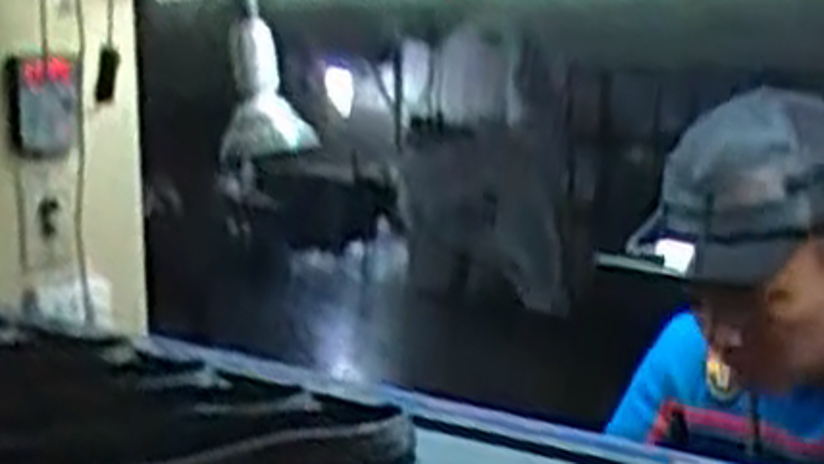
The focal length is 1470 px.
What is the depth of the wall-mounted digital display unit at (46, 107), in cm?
143.1
